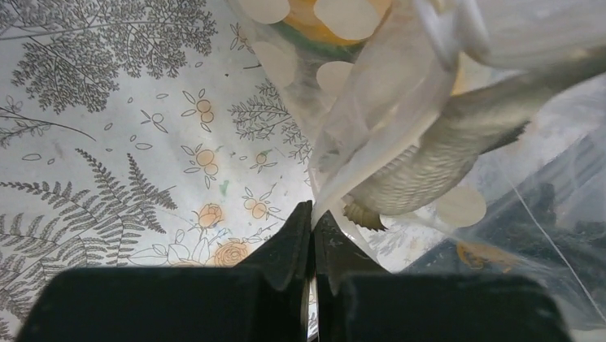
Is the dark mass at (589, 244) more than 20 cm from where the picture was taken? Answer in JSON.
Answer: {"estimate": true}
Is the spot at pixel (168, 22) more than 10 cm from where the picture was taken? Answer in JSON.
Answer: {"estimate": true}
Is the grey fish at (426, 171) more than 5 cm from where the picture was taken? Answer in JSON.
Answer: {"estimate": true}
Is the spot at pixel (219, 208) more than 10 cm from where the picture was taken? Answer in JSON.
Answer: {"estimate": true}
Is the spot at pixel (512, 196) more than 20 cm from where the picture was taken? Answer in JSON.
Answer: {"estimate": true}
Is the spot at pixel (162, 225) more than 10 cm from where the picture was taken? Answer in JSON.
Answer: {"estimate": true}
